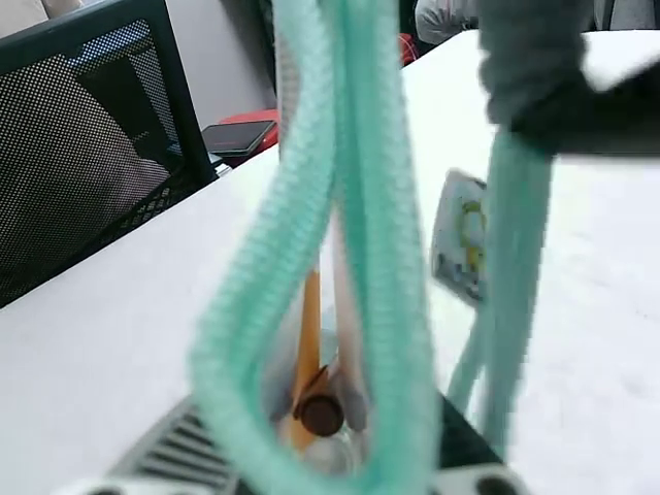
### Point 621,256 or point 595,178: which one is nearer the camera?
Point 621,256.

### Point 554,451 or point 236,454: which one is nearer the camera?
Point 236,454.

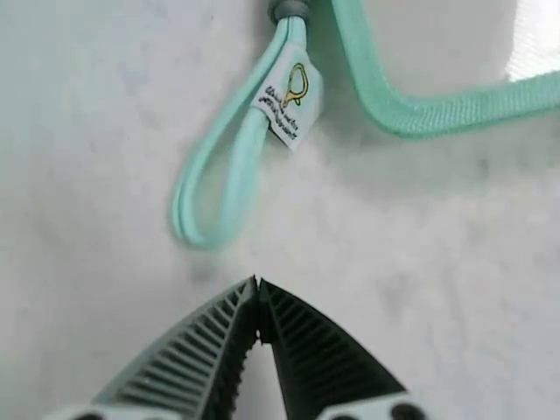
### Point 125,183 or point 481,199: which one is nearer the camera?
Point 481,199.

